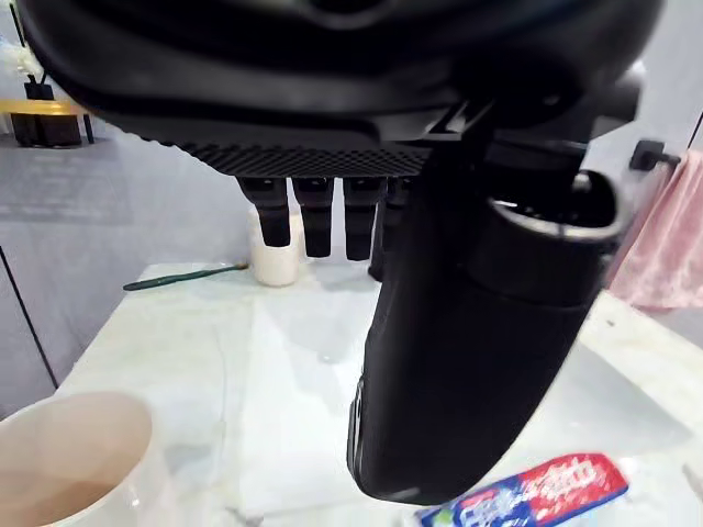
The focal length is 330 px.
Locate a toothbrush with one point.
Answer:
(187, 277)

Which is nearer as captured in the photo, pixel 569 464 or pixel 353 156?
pixel 353 156

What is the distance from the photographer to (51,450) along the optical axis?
0.573 feet

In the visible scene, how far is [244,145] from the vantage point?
0.208 feet

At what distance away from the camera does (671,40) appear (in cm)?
59.5

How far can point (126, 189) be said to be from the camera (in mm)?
527

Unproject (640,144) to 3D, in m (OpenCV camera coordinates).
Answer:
(0.562, -0.271, 0.678)

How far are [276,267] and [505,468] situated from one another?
40.5 cm

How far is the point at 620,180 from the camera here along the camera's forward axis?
2.325ft

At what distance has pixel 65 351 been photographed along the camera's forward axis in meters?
0.621

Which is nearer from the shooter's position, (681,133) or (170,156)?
(170,156)

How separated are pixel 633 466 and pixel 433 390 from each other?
0.356 metres

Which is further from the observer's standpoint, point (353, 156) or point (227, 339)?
point (227, 339)

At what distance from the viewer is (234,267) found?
1.997 feet

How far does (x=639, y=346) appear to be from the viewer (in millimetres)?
474

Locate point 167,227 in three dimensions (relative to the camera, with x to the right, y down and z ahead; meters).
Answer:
(-0.336, -0.082, 0.560)

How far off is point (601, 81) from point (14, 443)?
26.9cm

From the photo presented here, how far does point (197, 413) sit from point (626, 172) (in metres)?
0.883
